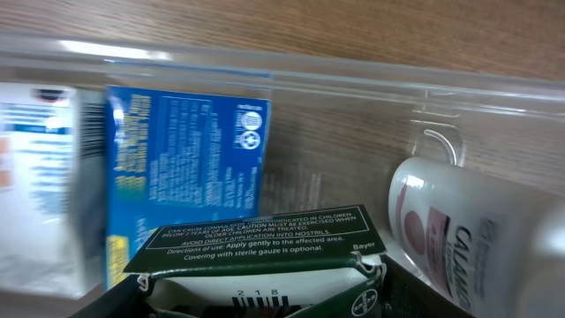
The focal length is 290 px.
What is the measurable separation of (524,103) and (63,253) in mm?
267

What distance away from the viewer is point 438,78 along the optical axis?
0.550 ft

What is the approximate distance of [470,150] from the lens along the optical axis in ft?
0.568

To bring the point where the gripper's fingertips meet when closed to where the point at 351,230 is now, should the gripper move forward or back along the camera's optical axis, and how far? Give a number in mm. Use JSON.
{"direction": "back", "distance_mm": 20}

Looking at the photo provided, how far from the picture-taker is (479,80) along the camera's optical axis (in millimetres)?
167

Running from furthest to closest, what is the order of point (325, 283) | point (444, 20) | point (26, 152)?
1. point (444, 20)
2. point (26, 152)
3. point (325, 283)

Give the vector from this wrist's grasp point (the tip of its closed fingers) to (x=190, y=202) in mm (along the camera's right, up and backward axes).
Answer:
(-45, 12, -50)

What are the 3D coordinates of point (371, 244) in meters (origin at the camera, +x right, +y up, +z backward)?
(0.022, -0.021, -0.069)

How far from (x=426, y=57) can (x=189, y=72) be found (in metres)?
0.140

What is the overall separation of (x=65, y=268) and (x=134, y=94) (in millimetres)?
95

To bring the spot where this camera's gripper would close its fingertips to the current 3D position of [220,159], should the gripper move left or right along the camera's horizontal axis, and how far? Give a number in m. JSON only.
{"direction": "left", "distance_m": 0.029}

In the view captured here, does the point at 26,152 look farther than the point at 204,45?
No

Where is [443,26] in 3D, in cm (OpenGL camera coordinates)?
(9.4, 7.6, -16.3)

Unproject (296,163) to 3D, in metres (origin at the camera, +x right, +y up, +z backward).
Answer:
(0.010, -0.004, -0.177)

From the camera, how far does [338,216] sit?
8.0cm

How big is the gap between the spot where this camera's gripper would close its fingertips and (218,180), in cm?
6.2

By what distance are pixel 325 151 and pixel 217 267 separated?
0.119 m

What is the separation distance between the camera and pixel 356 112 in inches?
6.75

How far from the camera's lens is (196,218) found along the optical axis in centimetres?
14.6

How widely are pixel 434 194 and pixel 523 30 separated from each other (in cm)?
12.2

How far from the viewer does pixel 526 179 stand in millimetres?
175

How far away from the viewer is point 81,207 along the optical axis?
14.2cm

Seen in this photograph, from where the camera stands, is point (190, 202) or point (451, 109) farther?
point (451, 109)

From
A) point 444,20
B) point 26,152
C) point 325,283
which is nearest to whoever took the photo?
point 325,283

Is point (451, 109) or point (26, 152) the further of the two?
point (451, 109)

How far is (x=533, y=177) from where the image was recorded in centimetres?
17.5

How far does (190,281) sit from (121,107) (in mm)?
106
